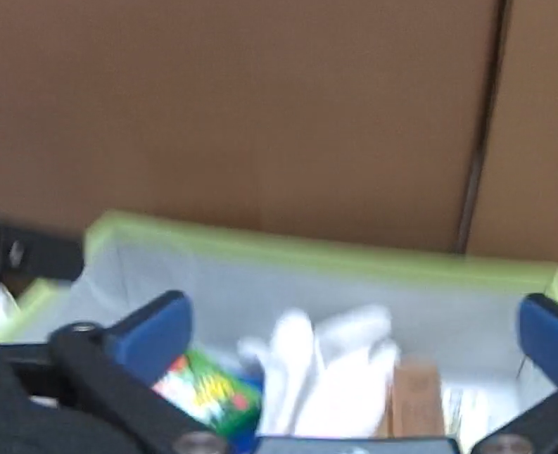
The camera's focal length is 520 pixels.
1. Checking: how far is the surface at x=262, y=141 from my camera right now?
28.4 centimeters
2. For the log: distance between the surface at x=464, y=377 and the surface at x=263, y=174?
16.3 centimeters
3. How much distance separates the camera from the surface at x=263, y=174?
29.3 centimeters
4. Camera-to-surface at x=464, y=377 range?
28.3 centimeters
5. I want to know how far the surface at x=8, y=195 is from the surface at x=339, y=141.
22.0 centimeters
